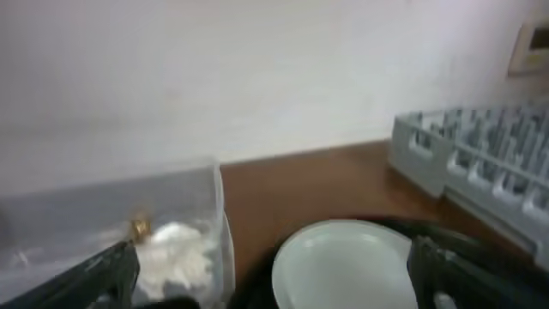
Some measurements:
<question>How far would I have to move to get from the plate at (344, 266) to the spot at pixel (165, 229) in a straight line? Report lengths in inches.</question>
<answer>Roughly 9 inches.</answer>
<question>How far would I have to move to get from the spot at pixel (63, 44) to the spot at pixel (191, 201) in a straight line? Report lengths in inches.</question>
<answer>Roughly 14 inches.</answer>
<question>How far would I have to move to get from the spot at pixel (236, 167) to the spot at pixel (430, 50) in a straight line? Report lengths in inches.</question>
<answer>Roughly 22 inches.</answer>
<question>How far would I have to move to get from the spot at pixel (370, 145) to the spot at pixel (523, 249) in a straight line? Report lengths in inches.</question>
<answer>Roughly 15 inches.</answer>
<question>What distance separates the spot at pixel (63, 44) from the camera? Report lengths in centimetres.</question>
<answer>Roughly 49 centimetres from the viewpoint.</answer>
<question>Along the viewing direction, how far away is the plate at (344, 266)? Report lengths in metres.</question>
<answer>The plate at (344, 266) sits about 0.34 metres away.</answer>
